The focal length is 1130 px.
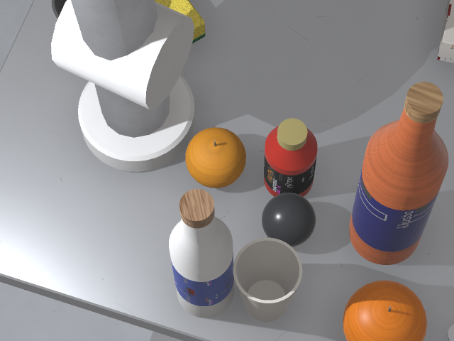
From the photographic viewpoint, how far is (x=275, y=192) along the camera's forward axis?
1.212 meters

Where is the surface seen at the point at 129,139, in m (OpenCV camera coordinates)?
(-0.105, -0.033, 1.215)

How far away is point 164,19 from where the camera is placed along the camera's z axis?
1067mm

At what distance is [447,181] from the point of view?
1.227m

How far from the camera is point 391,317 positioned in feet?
3.563

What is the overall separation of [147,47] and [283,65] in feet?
0.901

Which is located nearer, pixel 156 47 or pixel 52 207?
pixel 156 47

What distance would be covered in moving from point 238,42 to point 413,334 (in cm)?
40.9

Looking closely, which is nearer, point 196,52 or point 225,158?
point 225,158

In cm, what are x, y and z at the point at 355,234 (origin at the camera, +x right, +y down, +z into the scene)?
(13.3, 6.6, 116.7)

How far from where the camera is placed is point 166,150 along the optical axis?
1212 millimetres

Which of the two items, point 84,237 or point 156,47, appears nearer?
point 156,47

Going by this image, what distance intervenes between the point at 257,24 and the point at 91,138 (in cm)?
24.5

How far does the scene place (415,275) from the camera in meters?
1.183

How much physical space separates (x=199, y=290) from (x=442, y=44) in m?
0.407

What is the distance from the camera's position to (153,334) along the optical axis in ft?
6.848

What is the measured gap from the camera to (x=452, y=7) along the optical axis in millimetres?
1272

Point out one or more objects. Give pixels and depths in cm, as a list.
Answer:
- cup (267, 277): 117.4 cm
